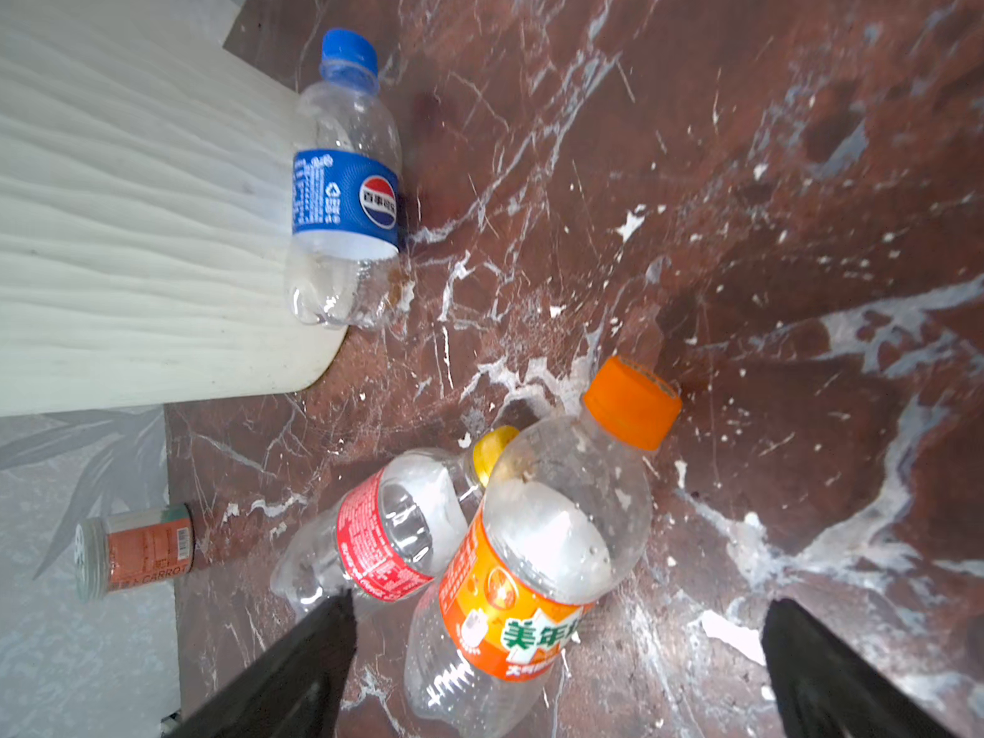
A box must be placed so both the red bottle @ 386,543 and the orange bottle @ 539,549 are to its left in the image. Which one should it sit just beside, the orange bottle @ 539,549 or the red bottle @ 386,543?
the orange bottle
If the robot must leave behind whichever item appears nearer the top of the photo, which of the orange bottle @ 539,549 or the blue bottle @ 342,194 does it take?
the orange bottle
If this photo were flipped upside down, would the orange bottle @ 539,549 appear below the blue bottle @ 342,194?
no
If you ran np.flipud on the photo, which side would the blue bottle @ 342,194 appear on, left or right?
left
Put a dot at the midpoint of the orange bottle @ 539,549 and the red bottle @ 386,543: is the orange bottle @ 539,549 to the dot's right or left?
right
